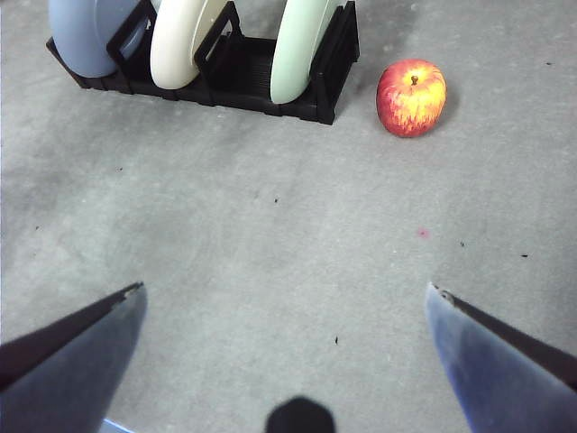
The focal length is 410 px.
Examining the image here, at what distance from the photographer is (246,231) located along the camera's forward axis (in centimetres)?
43.7

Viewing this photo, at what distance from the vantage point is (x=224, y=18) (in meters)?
0.505

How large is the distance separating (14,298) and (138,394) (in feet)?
0.651

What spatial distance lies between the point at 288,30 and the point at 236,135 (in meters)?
0.177

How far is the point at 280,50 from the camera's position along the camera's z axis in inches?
14.47

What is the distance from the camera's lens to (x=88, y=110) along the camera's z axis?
1.923 ft

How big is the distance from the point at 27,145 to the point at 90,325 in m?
0.596

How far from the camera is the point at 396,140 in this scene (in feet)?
1.492

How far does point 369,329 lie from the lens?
0.364m

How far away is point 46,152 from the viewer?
22.08 inches

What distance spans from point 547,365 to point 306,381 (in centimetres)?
29.4

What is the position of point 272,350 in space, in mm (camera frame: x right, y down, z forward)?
(-21, 124, 372)

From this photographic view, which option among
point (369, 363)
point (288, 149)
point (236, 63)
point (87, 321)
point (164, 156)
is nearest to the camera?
point (87, 321)

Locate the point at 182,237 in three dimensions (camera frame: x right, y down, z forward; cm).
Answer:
(-12.5, 2.5, 44.8)

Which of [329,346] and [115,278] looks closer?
[329,346]

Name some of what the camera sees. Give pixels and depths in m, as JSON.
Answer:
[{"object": "plate", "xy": [179, 40], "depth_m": 0.420}, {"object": "rack", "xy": [243, 78], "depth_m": 0.543}, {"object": "apple", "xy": [412, 98], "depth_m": 0.401}]

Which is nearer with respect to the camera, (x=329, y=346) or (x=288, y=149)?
(x=329, y=346)

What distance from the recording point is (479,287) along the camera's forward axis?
362 millimetres
